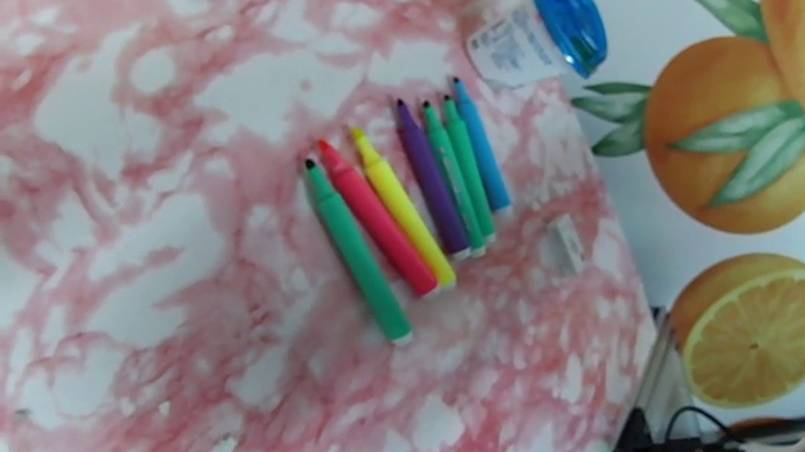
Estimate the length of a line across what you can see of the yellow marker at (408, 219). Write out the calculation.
Physical span ≈ 12.1 cm
Edges: (353, 130), (450, 286)
Apparent span = √((450 - 353)² + (286 - 130)²) = 184 px
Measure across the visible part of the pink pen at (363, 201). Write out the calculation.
Physical span ≈ 11.8 cm
Edges: (319, 141), (429, 292)
Apparent span = √((429 - 319)² + (292 - 141)²) = 187 px
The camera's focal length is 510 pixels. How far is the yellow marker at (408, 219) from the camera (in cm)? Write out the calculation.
Distance from the camera = focal length × physical span / apparent span = 510 × 12.1 / 184 = 33.5 cm
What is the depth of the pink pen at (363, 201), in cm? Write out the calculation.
Distance from the camera = focal length × physical span / apparent span = 510 × 11.8 / 187 = 32.2 cm
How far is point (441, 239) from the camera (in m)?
0.363
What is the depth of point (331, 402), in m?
0.266
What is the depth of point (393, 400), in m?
0.301
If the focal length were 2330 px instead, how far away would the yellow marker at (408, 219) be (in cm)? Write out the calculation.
Distance from the camera = focal length × physical span / apparent span = 2330 × 12.1 / 184 = 153.2 cm
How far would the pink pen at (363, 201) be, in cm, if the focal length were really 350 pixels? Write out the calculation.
Distance from the camera = focal length × physical span / apparent span = 350 × 11.8 / 187 = 22.1 cm
